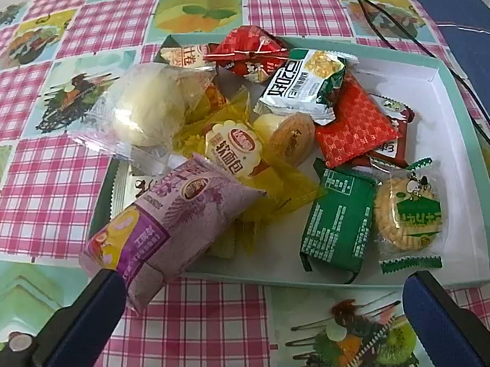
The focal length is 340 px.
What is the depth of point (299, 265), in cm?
22.0
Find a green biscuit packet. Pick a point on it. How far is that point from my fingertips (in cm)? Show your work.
Where the fingertips would meet: at (263, 265), depth ≈ 12.9 cm
Green biscuit packet: at (335, 237), depth ≈ 20.4 cm
Ahead = object depth - fingertip depth = 20.4 - 12.9 = 7.5 cm
Right of the fingertips ≈ 4.5 cm
Down from the fingertips ≈ 0.4 cm
Straight-line distance = √(ahead² + right² + down²) = √(7.5² + 4.5² + 0.4²) = 8.8 cm
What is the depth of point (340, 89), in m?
0.271
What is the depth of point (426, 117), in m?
0.292
